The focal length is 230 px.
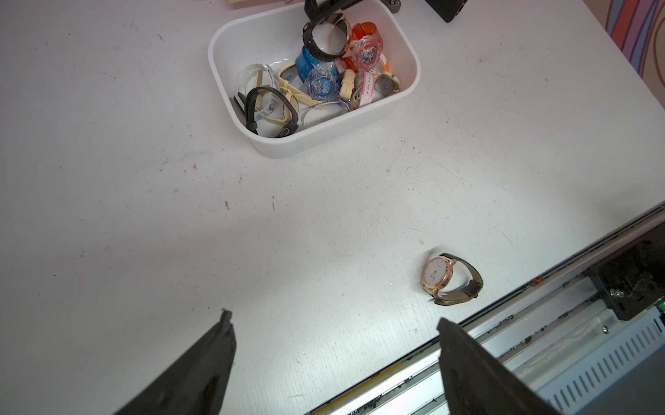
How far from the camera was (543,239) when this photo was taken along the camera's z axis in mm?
331

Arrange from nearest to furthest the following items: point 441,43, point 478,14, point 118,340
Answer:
point 118,340 → point 441,43 → point 478,14

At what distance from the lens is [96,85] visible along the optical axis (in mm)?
304

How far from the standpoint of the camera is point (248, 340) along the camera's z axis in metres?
0.254

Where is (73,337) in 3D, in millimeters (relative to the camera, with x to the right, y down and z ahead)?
(-263, 127, 235)

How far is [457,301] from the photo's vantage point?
277 mm

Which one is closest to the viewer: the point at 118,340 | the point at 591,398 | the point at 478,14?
the point at 118,340

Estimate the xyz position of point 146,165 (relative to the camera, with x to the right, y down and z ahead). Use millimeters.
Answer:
(-231, -45, 286)

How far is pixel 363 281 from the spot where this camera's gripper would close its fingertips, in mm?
197

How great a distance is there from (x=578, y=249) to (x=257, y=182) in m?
0.462

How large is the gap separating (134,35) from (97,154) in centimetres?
17.4

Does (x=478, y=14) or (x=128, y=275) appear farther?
(x=478, y=14)

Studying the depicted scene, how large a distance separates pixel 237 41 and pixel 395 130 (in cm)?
23.7

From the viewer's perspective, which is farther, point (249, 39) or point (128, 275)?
point (249, 39)

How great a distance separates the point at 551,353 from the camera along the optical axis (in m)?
0.289

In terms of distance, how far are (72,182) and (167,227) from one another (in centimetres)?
12.1

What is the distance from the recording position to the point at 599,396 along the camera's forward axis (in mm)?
283

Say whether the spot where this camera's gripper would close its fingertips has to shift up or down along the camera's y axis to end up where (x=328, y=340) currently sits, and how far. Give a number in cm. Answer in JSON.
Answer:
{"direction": "down", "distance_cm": 9.5}

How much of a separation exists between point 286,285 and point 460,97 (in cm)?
37.7

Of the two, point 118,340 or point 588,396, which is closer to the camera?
point 118,340

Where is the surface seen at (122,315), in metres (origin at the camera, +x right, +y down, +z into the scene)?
(-0.223, 0.111, 0.245)

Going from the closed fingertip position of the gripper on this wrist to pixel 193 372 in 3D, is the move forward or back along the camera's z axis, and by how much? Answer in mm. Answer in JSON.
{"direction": "back", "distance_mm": 26}

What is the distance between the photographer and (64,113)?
290 mm

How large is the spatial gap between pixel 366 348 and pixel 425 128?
294 mm

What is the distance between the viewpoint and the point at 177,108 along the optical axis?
0.310 m

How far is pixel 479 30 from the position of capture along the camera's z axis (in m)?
0.419

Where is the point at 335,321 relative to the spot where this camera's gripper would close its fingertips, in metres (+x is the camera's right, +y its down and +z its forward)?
(0.002, 0.077, 0.175)
